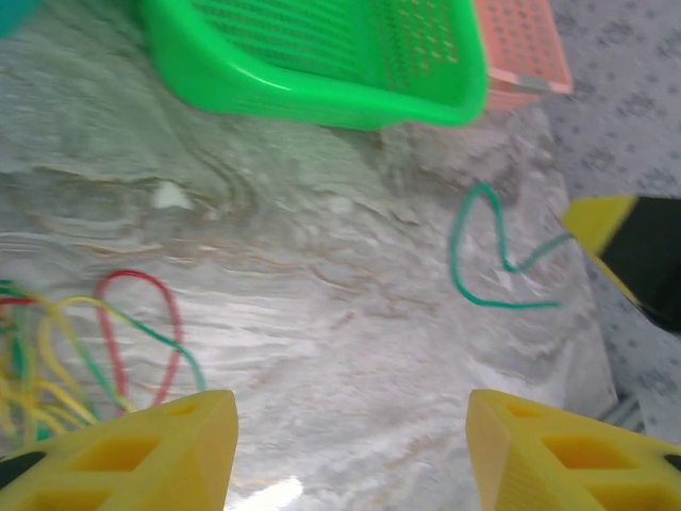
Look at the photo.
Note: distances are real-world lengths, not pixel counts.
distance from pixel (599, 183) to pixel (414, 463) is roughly 55 cm
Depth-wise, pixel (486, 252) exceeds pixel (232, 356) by 20 cm.
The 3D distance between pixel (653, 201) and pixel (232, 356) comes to 25 cm.
